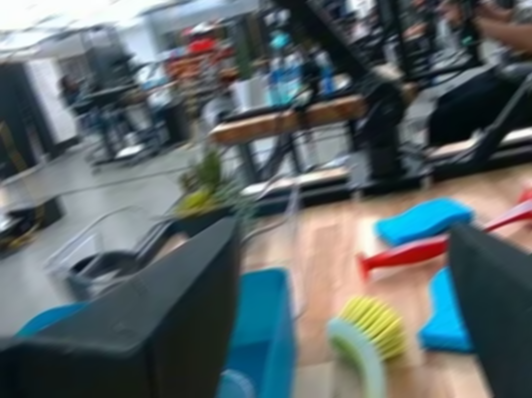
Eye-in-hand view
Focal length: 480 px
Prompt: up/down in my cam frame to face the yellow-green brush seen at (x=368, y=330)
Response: Down

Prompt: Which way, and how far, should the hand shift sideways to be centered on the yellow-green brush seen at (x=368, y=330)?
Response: Right by 0.036m

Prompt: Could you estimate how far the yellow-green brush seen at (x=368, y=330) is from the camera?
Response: About 0.391m

